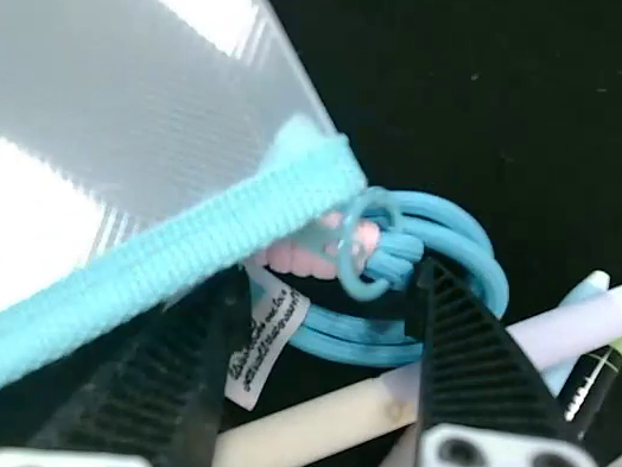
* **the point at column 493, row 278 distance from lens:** 0.133m
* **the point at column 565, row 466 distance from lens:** 0.075m
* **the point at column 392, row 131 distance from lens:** 0.145m
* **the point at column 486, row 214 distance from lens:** 0.149m
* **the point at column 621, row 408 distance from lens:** 0.157m
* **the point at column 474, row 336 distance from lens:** 0.103m
